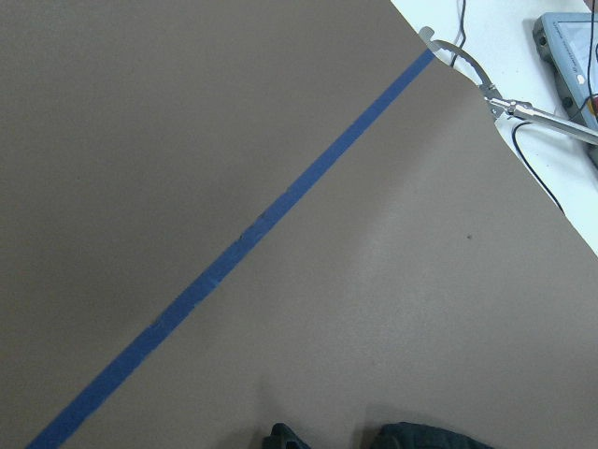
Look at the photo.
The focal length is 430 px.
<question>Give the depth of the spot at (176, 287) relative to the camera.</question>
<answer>I'd estimate 22.8cm.</answer>
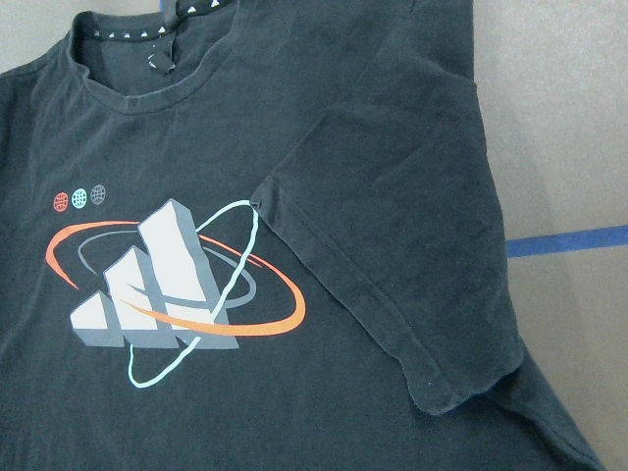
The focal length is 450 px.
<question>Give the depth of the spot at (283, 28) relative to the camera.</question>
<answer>I'd estimate 33.7cm.</answer>
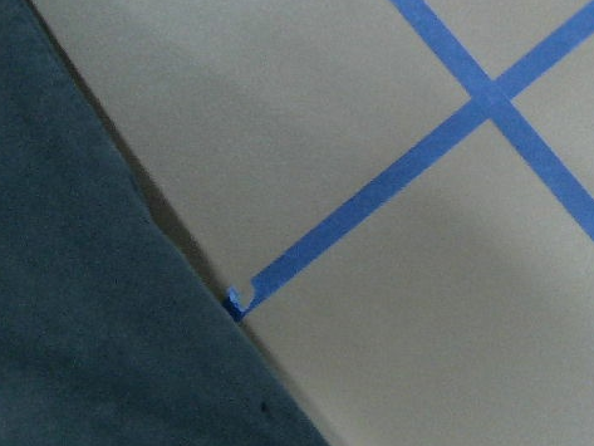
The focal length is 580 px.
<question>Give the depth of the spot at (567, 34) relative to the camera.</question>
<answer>I'd estimate 22.2cm.</answer>
